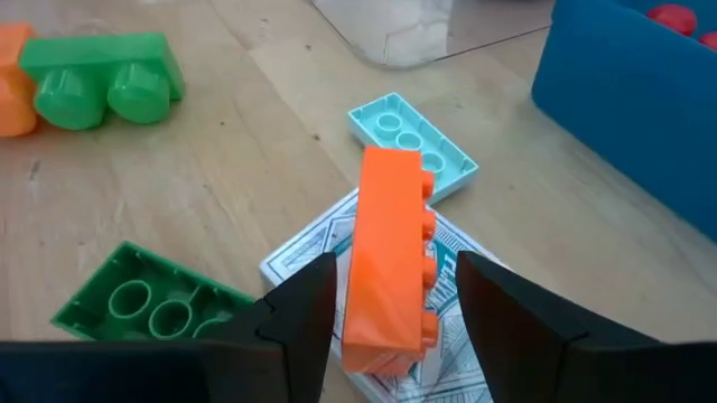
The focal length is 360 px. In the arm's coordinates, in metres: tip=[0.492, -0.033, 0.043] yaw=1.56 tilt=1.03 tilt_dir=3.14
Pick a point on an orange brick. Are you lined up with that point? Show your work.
Orange brick: at (387, 263)
Where the gripper would land if it went straight down: (395, 265)
Offset right in the picture ≈ -0.004 m
Offset up in the picture ≈ -0.006 m
Picture right, in the arm's axes = (cos(yaw), sin(yaw)) = (cos(1.56), sin(1.56)) = (0.011, 1.000)
Picture up, in the arm's axes = (-sin(yaw), cos(yaw)) = (-1.000, 0.011)
Move = offset right × picture right + offset up × picture up = -0.004 × (0.011, 1.000) + (-0.006) × (-1.000, 0.011) = (0.006, -0.004) m
Goal = tip + move = (0.492, -0.033) + (0.006, -0.004) = (0.498, -0.037) m
Distance to move = √(0.006² + (-0.004)²) = 0.007 m
Lined up (within 0.02 m)? 0.007 < 0.02, so yes
